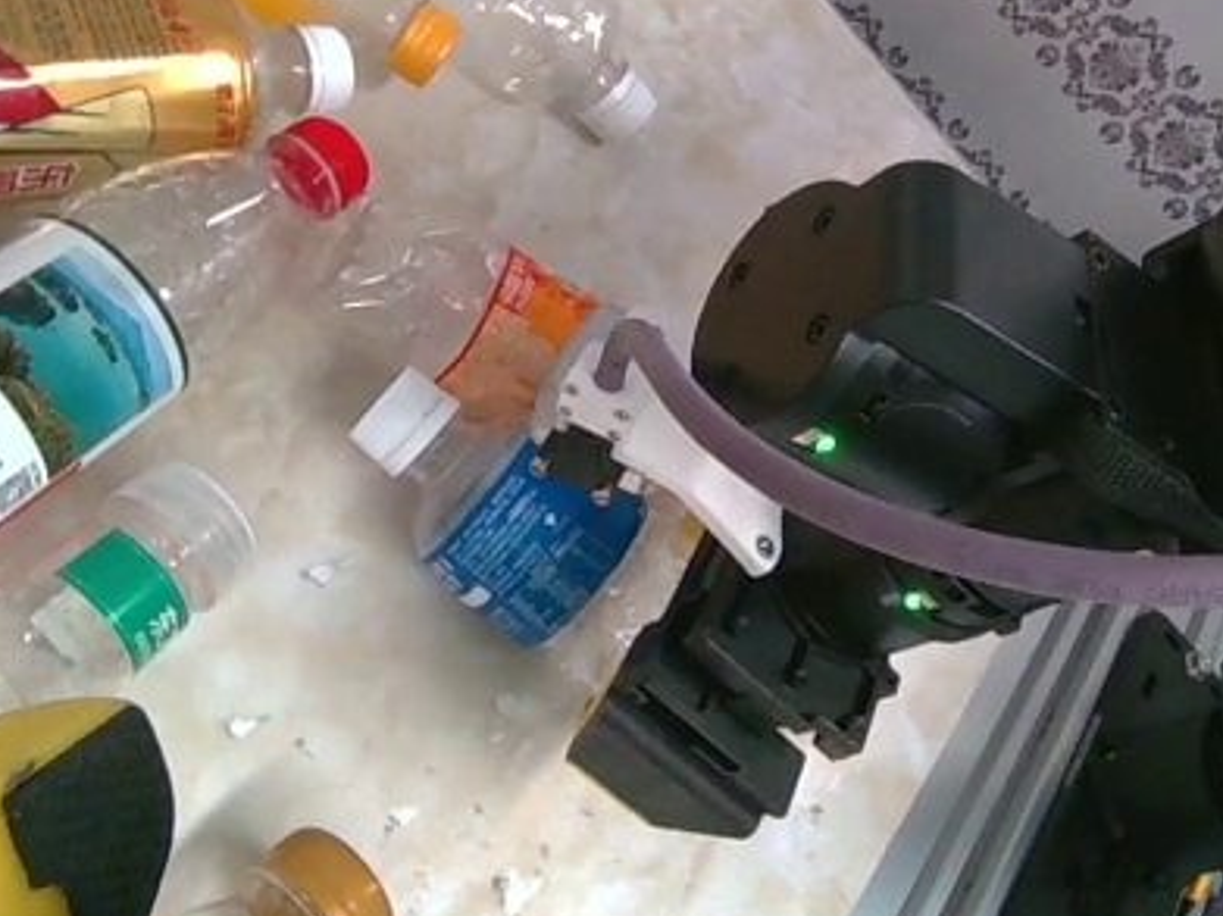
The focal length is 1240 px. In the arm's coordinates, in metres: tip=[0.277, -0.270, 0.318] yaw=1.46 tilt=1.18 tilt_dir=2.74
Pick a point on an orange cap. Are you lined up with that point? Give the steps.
Orange cap: pixel (426, 39)
Where the gripper would land if it went straight down: below the picture
Offset right in the picture ≈ 0.016 m
Offset up in the picture ≈ 0.329 m
Picture right, in the arm's axes = (cos(yaw), sin(yaw)) = (cos(1.46), sin(1.46)) = (0.111, 0.994)
Picture up, in the arm's axes = (-sin(yaw), cos(yaw)) = (-0.994, 0.111)
Move = offset right × picture right + offset up × picture up = 0.016 × (0.111, 0.994) + 0.329 × (-0.994, 0.111) = (-0.325, 0.052) m
Goal = tip + move = (0.277, -0.270) + (-0.325, 0.052) = (-0.048, -0.218) m
Distance to move = √((-0.325)² + 0.052²) = 0.329 m
Lined up (within 0.02 m)? 0.329 ≥ 0.02, so no
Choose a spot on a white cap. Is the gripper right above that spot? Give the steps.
White cap: pixel (414, 407)
Where the gripper would land if it went straight down: below the picture
Offset right in the picture ≈ 0.044 m
Offset up in the picture ≈ 0.184 m
Picture right, in the arm's axes = (cos(yaw), sin(yaw)) = (cos(1.46), sin(1.46)) = (0.111, 0.994)
Picture up, in the arm's axes = (-sin(yaw), cos(yaw)) = (-0.994, 0.111)
Move = offset right × picture right + offset up × picture up = 0.044 × (0.111, 0.994) + 0.184 × (-0.994, 0.111) = (-0.178, 0.064) m
Goal = tip + move = (0.277, -0.270) + (-0.178, 0.064) = (0.099, -0.206) m
Distance to move = √((-0.178)² + 0.064²) = 0.189 m
Lined up (within 0.02 m)? 0.189 ≥ 0.02, so no
